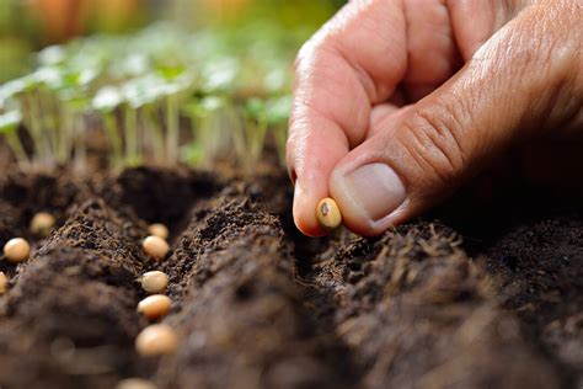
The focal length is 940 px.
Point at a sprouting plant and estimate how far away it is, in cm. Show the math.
Position in the image: (110, 120)
Edge pixels: (105, 86), (118, 166)
Apparent size = sqrt((118 - 105)**2 + (166 - 86)**2) = 81 px
True size ~ 3.2 cm
Distance from the camera = focal length * true size / apparent size = 940 * 3.2 / 81 = 37.1 cm
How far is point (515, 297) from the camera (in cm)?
25.0
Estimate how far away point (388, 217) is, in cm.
26.8
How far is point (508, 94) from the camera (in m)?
0.262
